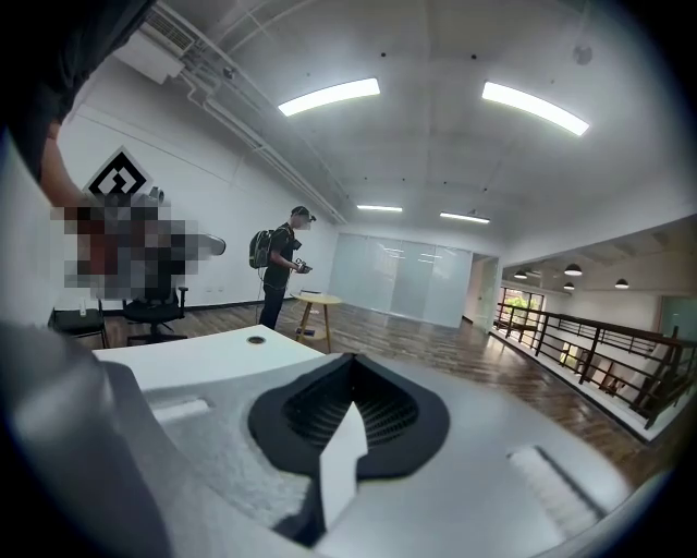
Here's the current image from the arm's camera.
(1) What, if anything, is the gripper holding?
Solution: Nothing that can be seen
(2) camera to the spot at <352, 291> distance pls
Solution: Approximately 4.96 meters.
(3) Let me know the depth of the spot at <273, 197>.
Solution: Approximately 2.83 meters.
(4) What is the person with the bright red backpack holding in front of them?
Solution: The backpack is not bright red but dark, and the person wearing it is holding a small dark device.
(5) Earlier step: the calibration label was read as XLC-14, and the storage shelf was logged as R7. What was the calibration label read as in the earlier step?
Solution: The calibration label was read as XLC-14.
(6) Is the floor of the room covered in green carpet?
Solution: No, it looks like brown wood.
